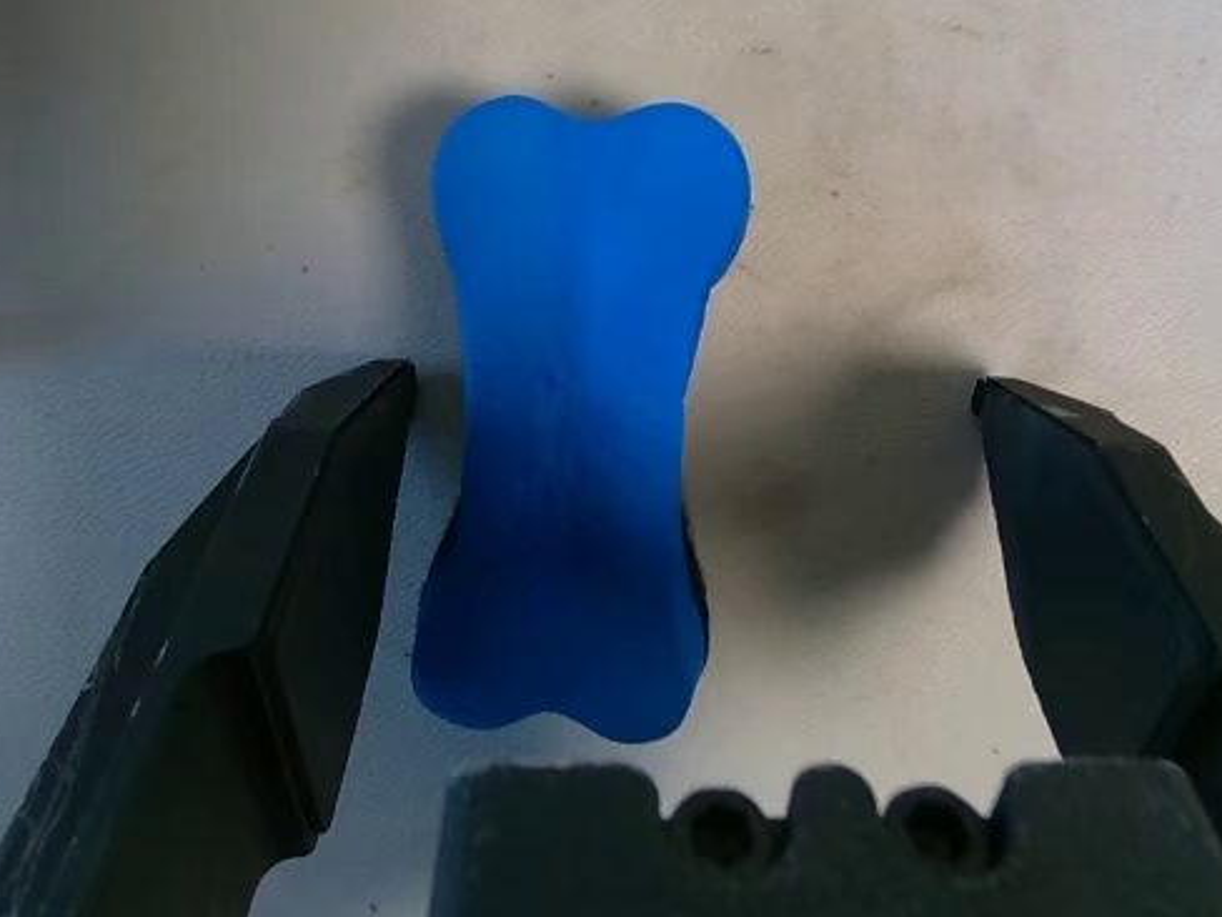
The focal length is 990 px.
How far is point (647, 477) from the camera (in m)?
0.12
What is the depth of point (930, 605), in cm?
13.8
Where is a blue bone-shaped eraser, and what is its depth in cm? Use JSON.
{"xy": [574, 409], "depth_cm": 11.9}
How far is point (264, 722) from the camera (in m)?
0.08
